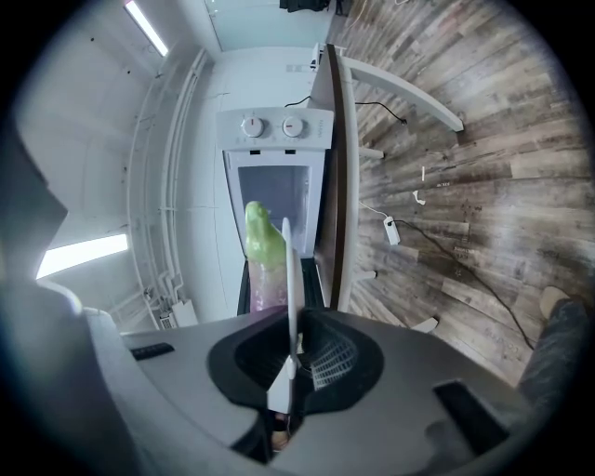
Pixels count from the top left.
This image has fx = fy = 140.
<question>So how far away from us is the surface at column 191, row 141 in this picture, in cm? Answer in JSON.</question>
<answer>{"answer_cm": 199.4}</answer>
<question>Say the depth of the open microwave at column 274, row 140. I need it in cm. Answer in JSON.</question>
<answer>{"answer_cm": 24.7}</answer>
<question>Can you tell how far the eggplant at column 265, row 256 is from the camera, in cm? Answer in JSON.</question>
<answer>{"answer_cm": 9.4}</answer>
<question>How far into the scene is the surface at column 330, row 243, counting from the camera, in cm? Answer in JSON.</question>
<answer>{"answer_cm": 35.2}</answer>
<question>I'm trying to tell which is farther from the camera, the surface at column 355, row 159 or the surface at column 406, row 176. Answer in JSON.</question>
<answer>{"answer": "surface at column 406, row 176"}</answer>
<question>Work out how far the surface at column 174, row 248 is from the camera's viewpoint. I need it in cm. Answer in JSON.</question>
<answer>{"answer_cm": 191.1}</answer>
